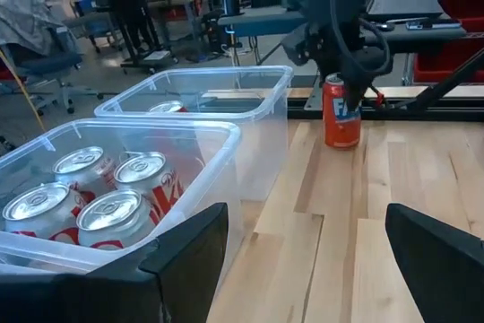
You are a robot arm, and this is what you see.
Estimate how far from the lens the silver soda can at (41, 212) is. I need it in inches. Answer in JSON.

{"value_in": 10}

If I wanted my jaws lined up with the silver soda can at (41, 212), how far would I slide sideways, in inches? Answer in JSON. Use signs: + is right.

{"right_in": -9}

